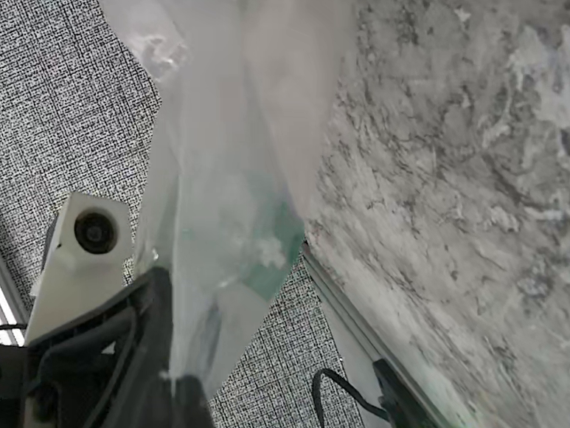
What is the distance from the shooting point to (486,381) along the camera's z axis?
29.7 centimetres

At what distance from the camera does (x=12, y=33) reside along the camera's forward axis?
517 millimetres

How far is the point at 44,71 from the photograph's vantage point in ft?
1.773

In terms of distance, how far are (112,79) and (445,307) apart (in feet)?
1.437

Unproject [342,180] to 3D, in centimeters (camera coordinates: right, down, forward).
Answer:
(3.9, -2.7, 39.5)

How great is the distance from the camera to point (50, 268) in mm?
206

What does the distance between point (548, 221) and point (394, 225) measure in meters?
0.142

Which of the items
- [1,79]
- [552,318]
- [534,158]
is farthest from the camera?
[1,79]

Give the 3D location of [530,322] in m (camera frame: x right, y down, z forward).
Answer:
(0.090, 0.036, 0.227)

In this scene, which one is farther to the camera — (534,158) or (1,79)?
(1,79)

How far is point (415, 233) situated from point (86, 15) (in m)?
0.446

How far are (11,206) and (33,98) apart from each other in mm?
133

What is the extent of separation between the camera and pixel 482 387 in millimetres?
305

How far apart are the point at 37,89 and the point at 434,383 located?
0.489 meters

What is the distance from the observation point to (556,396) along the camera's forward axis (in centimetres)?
23.6

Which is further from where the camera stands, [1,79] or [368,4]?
[1,79]

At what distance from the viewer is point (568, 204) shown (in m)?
0.173

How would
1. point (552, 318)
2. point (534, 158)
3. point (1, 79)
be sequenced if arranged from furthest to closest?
point (1, 79) → point (552, 318) → point (534, 158)

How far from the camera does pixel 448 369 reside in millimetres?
345

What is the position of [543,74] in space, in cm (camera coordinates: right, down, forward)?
(7.1, -3.8, 15.5)

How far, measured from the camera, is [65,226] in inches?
8.34

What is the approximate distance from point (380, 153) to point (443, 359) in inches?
5.04
